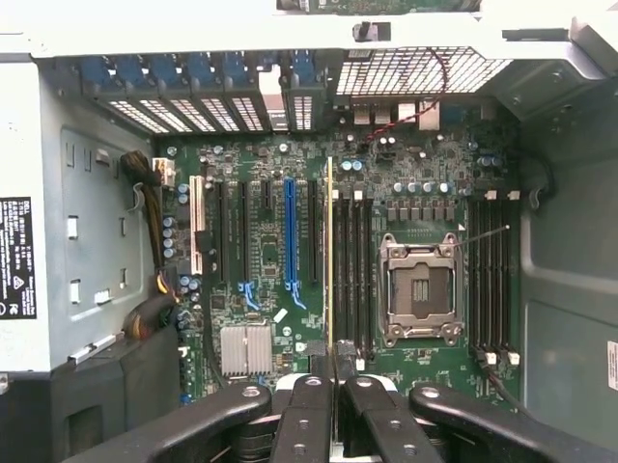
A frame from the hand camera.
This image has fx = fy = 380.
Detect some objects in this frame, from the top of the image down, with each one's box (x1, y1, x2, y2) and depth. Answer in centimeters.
- green motherboard: [157, 104, 520, 403]; 34.0 cm
- blue expansion slot: [284, 178, 306, 310]; 33.5 cm
- black memory slot: [308, 180, 320, 284]; 33.6 cm
- black memory slot: [239, 181, 251, 282]; 33.3 cm
- black memory slot: [215, 182, 229, 283]; 33.4 cm
- black memory slot: [343, 199, 356, 342]; 34.1 cm
- black memory slot: [362, 199, 375, 360]; 34.1 cm
- black memory slot: [332, 200, 348, 340]; 34.0 cm
- black memory slot: [352, 201, 366, 354]; 33.9 cm
- black memory slot: [493, 201, 504, 351]; 34.1 cm
- black memory slot: [483, 201, 495, 351]; 34.3 cm
- black memory slot: [487, 201, 500, 352]; 34.0 cm
- black memory slot: [501, 202, 517, 348]; 34.1 cm
- black memory slot: [478, 202, 490, 348]; 34.1 cm
- black memory slot: [468, 202, 481, 351]; 34.1 cm
- metal CPU socket: [379, 233, 464, 347]; 34.1 cm

